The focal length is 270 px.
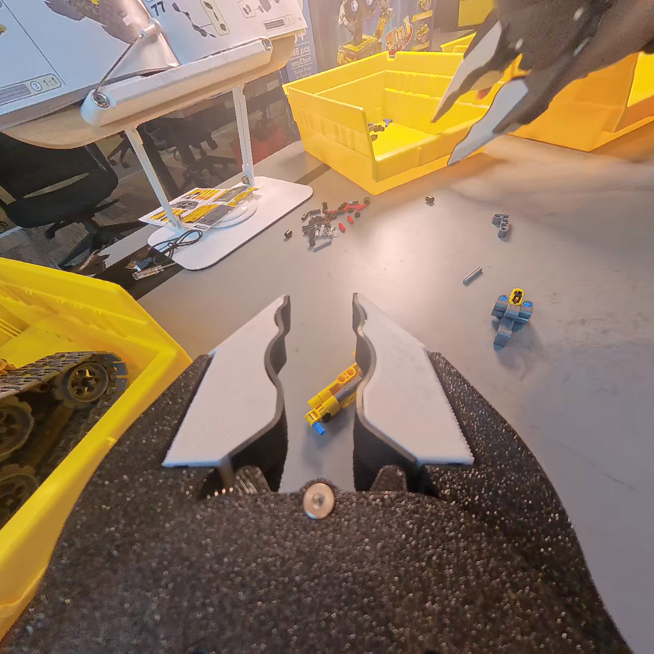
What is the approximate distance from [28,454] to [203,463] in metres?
0.222

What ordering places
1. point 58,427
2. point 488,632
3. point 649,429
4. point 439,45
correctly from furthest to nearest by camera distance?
1. point 439,45
2. point 58,427
3. point 649,429
4. point 488,632

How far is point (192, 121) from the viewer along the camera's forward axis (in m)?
1.629

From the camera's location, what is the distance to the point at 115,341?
22.0 centimetres

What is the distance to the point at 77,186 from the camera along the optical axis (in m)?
1.550

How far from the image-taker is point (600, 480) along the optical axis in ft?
0.476

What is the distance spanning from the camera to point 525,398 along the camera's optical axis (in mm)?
178

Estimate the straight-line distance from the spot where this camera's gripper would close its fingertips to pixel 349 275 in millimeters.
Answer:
140

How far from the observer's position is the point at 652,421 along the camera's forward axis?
0.157m

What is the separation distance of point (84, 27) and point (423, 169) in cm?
36.0

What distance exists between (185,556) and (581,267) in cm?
32.4

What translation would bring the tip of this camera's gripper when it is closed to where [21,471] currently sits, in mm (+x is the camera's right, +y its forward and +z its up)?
(-193, 21, -106)

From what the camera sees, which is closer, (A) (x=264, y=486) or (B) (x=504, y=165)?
(A) (x=264, y=486)

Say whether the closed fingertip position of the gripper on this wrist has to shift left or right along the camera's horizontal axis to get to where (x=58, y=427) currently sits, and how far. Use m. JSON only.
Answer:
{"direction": "left", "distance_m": 0.200}

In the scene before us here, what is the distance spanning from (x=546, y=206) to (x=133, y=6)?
1.431ft

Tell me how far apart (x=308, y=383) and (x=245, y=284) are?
5.99 inches

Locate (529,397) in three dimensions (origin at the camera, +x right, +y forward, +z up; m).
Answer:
(0.131, 0.178, -0.046)

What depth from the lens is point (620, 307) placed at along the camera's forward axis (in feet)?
0.681

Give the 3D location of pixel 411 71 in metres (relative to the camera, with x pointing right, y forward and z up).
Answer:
(0.144, 0.470, 0.437)

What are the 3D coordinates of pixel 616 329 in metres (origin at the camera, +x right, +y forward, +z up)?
(0.207, 0.197, -0.002)

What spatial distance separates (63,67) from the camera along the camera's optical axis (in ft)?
0.703

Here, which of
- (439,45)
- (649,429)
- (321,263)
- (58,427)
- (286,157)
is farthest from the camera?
(439,45)

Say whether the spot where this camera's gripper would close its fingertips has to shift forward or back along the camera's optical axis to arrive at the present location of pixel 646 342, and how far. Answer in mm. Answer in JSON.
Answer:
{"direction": "forward", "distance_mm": 34}

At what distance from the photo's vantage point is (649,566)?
4.84 inches

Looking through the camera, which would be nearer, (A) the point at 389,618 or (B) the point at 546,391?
(A) the point at 389,618

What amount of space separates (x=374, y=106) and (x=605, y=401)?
2.026 feet

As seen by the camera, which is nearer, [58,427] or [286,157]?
[58,427]
